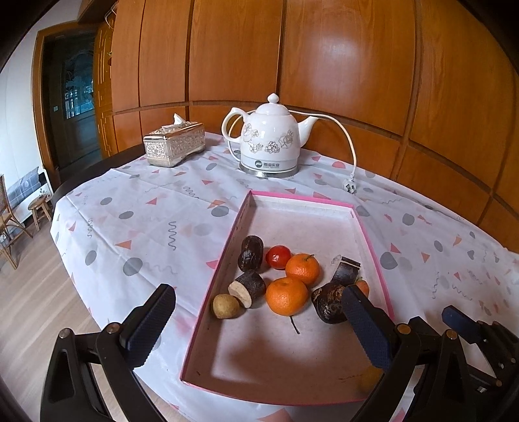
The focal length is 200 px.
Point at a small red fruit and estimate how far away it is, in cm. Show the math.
Pixel: (278, 256)
Edges: (271, 268), (283, 245)
Size in pixels = sqrt((283 - 271)^2 + (268 - 245)^2) = 26 px
Physical size ≈ 3.0 cm
Depth = focal length * physical size / size in pixels = 200 * 3.0 / 26 = 23.1 cm
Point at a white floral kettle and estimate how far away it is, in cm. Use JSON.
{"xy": [271, 136], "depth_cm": 40.1}
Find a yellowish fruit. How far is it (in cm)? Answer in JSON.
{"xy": [225, 306], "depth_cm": 17.1}
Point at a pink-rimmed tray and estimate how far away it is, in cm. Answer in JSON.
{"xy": [227, 256], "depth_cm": 23.2}
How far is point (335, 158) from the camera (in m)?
0.53
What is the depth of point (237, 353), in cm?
15.4
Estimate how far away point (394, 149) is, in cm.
42.3
